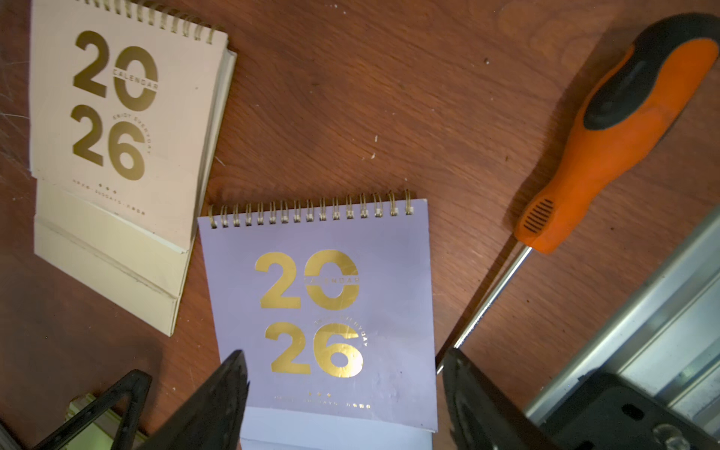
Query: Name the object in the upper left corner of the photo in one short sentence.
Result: It is a cream-coloured 2026 desk calendar.
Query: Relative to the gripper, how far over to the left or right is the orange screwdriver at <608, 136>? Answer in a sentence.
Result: I need to move sideways to line up with the orange screwdriver at <608, 136>, and the move is 0.103 metres right.
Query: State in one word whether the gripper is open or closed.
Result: Open
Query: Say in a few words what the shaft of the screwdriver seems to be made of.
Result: Shiny metal, probably steel
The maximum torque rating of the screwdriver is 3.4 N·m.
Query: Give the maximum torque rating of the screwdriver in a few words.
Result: 3.4 N·m
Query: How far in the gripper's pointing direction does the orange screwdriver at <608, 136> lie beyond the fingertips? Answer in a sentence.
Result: The fingertips would come level with the orange screwdriver at <608, 136> after a forward move of 0.042 metres.
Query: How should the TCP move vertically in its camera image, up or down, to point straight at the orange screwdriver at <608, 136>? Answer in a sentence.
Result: To aim directly at the orange screwdriver at <608, 136>, the end effector must shift, in its own camera frame, up.
